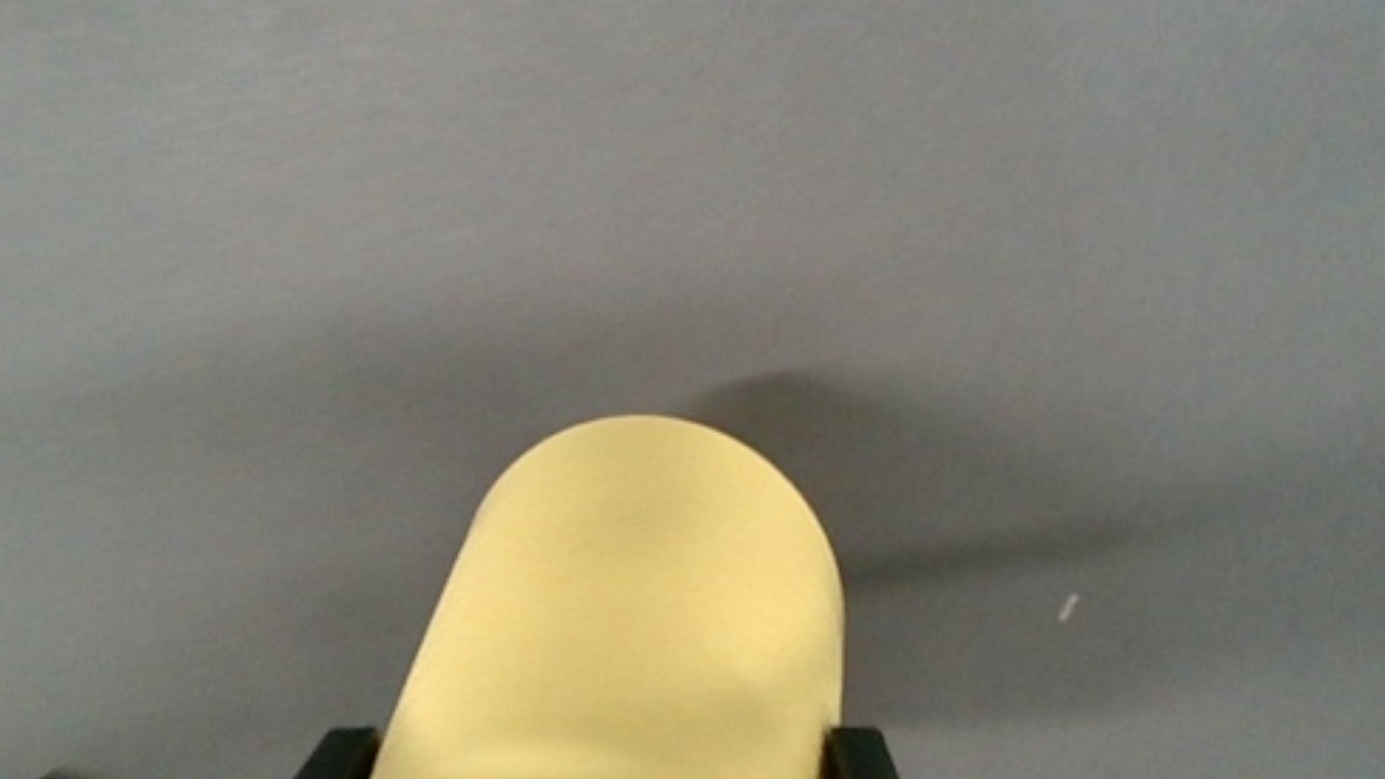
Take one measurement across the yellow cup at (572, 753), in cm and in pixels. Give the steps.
Physical size ≈ 5.4 cm
Endpoints: (384, 737), (817, 774)
Size in the image = √((817 − 384)² + (774 − 737)²) = 435 px
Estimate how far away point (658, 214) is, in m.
0.21
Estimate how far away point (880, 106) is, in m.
0.20
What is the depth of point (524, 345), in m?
0.23
